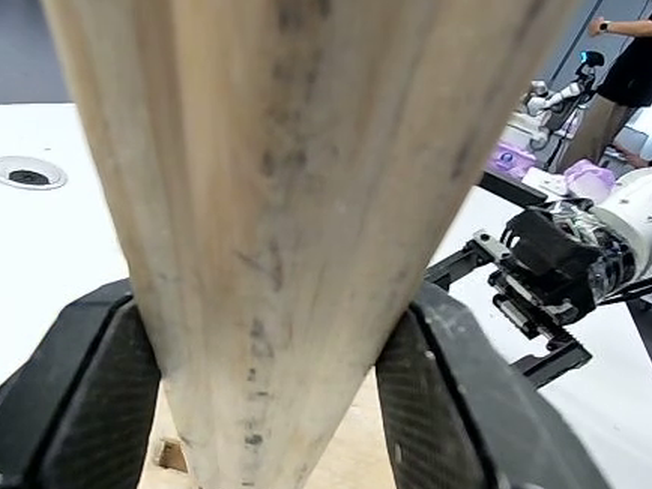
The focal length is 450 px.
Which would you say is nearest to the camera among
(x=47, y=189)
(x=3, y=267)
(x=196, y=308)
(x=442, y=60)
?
(x=442, y=60)

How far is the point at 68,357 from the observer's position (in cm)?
6.0

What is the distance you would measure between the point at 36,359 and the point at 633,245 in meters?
0.335

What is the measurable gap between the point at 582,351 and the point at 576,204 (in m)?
0.104

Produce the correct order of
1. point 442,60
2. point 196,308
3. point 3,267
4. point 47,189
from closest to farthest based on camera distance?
point 442,60 < point 196,308 < point 3,267 < point 47,189

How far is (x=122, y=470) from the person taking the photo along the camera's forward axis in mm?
66

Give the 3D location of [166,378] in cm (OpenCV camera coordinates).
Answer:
(-3.2, 2.7, 8.8)

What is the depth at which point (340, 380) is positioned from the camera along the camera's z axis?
84 mm

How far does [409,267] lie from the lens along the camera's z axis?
0.064 m

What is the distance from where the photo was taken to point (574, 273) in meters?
0.268

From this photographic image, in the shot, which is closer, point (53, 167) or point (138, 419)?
point (138, 419)

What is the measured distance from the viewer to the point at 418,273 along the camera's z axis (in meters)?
0.066

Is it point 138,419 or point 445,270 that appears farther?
point 445,270

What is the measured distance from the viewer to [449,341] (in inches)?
2.66

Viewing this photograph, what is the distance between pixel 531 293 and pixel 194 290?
0.268m

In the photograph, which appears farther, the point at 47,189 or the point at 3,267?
the point at 47,189

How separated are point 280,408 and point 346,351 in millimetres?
22

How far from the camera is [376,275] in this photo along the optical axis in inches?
2.48

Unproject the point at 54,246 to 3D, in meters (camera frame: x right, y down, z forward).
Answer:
(-0.188, 0.001, 0.300)

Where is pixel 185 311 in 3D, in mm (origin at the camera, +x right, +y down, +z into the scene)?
(-21, 10, 66)

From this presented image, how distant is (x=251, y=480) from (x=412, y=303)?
7.6cm

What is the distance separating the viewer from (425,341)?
0.068m

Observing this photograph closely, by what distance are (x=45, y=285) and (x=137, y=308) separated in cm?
24.0
